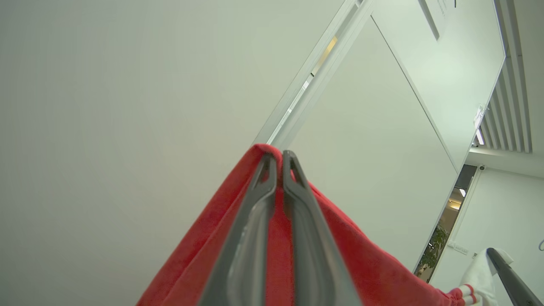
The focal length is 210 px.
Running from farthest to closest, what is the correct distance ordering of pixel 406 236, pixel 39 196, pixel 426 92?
1. pixel 406 236
2. pixel 426 92
3. pixel 39 196

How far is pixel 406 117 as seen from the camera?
0.72 metres

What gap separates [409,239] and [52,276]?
1.10 meters

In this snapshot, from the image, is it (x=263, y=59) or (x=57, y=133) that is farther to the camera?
(x=263, y=59)

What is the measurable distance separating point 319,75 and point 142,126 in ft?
1.34

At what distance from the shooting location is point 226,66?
0.41 metres

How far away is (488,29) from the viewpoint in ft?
3.22

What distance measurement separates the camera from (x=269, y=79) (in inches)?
17.99

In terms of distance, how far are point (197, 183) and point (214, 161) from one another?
55mm

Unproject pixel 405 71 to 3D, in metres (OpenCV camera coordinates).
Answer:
(0.446, -0.252, 0.683)

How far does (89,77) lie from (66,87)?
34mm

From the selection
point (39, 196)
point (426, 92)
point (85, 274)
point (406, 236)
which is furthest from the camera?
point (406, 236)

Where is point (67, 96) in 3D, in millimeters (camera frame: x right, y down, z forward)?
(-302, -74, 295)

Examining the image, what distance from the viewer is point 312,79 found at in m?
0.52

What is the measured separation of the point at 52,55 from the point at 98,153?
0.15 meters

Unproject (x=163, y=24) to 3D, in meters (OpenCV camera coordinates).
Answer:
(-0.182, -0.207, 0.345)

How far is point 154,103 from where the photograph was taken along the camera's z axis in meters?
0.35

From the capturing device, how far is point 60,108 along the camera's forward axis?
0.29 metres

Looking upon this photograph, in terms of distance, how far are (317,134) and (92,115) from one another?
17.96 inches

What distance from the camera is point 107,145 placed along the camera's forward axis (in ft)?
1.07

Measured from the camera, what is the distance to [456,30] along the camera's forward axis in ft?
2.67

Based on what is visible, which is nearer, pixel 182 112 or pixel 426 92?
pixel 182 112

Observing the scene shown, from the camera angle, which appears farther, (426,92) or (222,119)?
(426,92)
